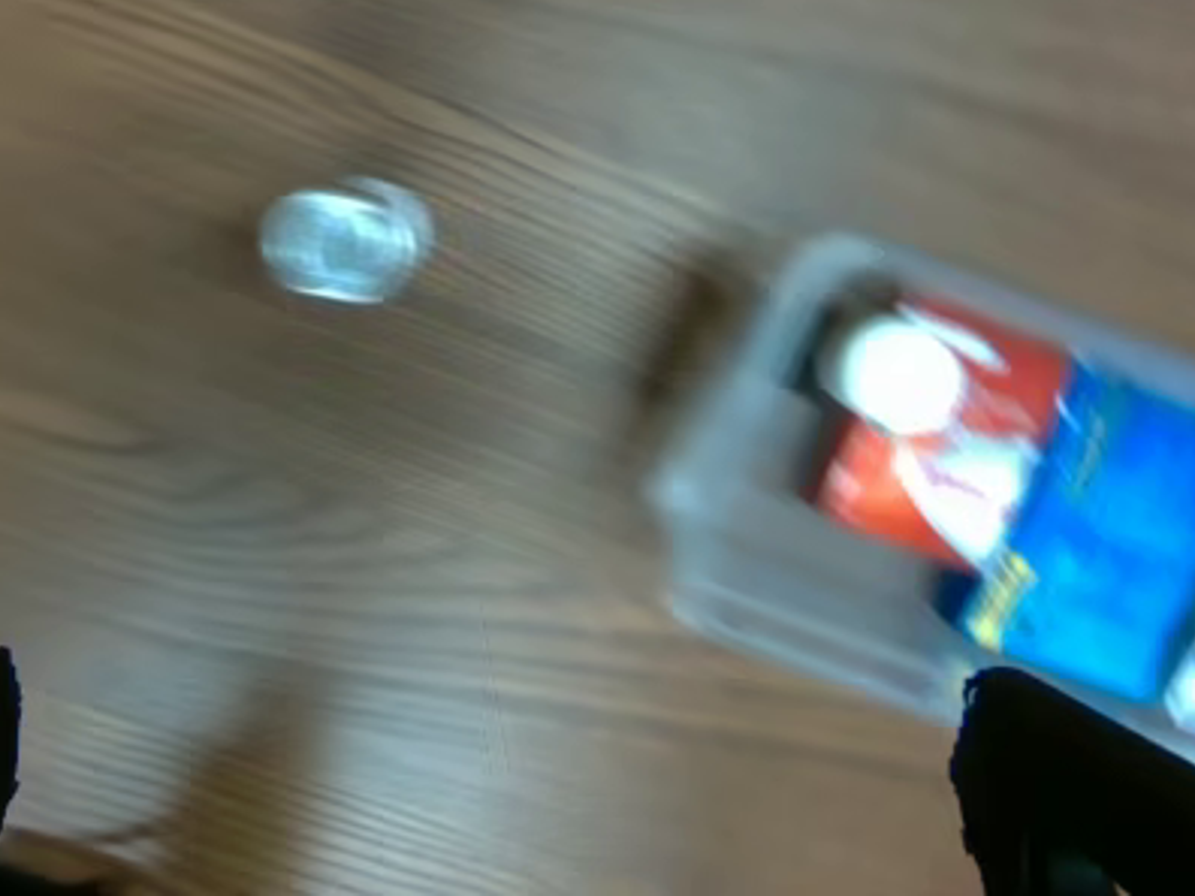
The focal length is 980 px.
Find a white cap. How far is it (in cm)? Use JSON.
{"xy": [891, 372], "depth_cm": 27.5}
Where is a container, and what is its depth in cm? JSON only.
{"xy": [792, 589], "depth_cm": 40.9}
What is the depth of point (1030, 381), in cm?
36.3
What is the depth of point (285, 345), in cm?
38.4
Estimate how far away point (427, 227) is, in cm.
37.8
